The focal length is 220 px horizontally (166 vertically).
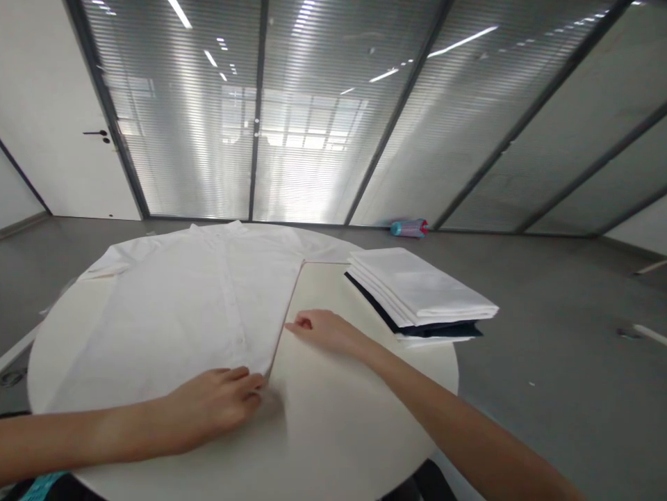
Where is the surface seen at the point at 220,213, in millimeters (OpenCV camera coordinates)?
(-2562, -1147, 4617)

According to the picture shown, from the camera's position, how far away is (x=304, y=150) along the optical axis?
6.79 m

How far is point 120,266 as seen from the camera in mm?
416

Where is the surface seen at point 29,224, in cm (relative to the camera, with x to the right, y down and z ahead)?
(-279.0, -33.5, 132.8)

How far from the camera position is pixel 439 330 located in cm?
46.8

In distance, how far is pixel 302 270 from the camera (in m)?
0.58

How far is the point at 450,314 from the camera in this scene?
16.82 inches

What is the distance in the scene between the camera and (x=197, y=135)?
111.68 inches

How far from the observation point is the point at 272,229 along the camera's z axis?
744 mm

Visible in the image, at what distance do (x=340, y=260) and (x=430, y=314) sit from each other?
0.986ft

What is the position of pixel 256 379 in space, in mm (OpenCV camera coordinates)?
(-91, 207, 252)

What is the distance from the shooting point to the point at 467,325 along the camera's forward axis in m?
0.49

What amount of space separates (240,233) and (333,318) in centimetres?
48.2

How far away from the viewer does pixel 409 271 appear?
0.50 metres
